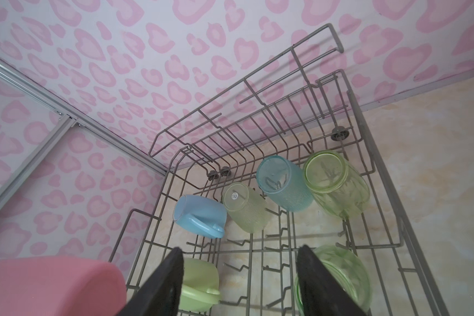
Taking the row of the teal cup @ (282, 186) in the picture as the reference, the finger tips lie below it.
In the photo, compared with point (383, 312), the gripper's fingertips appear higher.
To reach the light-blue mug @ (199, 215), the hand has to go left.
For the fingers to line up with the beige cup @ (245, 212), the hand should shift 1.6 centimetres right.
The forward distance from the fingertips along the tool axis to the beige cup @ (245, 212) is 19.0 centimetres.
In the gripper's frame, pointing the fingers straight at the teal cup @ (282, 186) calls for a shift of 6.9 centimetres right and 7.7 centimetres down.
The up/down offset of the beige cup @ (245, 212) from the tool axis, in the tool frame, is 15.3 centimetres down.
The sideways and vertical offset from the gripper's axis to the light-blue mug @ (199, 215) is 8.0 centimetres left and 21.2 centimetres down.
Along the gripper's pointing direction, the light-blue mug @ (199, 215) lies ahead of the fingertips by 24.2 centimetres.
